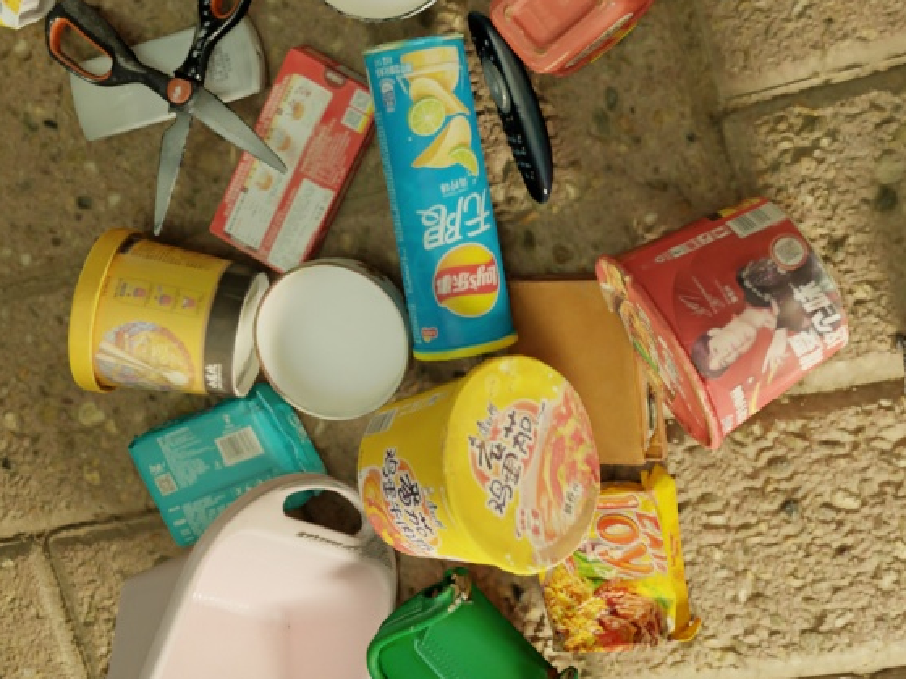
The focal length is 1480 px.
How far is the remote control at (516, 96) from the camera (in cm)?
97.9
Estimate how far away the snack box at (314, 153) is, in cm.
104.6
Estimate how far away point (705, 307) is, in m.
0.863
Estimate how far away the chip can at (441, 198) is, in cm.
98.8
